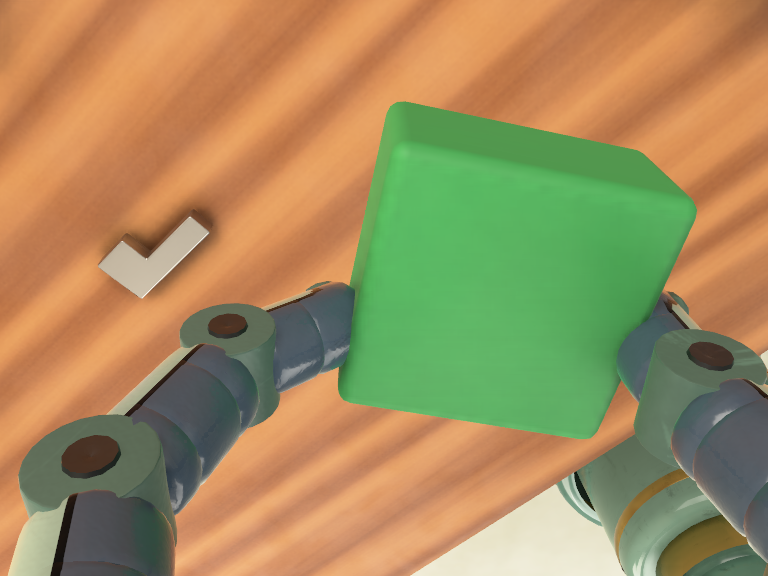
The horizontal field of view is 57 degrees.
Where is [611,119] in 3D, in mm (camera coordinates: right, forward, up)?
(100, 311, 74)

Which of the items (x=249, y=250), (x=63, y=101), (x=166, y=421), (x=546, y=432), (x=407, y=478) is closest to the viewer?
(x=166, y=421)

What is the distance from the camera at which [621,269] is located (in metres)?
0.080

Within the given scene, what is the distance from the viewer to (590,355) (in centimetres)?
8.6

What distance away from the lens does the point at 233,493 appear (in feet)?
1.386

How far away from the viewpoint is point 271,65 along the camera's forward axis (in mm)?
295

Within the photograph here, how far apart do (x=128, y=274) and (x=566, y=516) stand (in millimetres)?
1513

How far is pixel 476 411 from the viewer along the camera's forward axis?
0.089 meters

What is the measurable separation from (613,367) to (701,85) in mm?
262

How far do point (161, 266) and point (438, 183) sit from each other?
280 millimetres

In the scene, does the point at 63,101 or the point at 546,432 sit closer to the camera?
the point at 546,432

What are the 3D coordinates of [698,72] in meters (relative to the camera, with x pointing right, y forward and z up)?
(0.135, 0.301, 0.092)

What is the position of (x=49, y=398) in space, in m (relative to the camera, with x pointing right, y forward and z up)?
(-0.181, 0.382, -0.060)

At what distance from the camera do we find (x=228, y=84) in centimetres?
29.8

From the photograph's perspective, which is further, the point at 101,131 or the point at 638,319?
the point at 101,131

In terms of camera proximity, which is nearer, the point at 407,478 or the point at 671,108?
the point at 671,108

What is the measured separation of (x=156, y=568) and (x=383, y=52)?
268mm

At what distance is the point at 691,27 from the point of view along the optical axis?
29.2 cm

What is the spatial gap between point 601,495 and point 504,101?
1.501 ft

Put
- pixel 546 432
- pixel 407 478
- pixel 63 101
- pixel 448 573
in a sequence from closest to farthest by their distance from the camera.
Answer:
pixel 546 432, pixel 63 101, pixel 407 478, pixel 448 573

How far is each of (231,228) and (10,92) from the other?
0.353 ft

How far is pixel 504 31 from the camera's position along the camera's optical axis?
0.290 meters

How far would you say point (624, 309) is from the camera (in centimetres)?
8.2
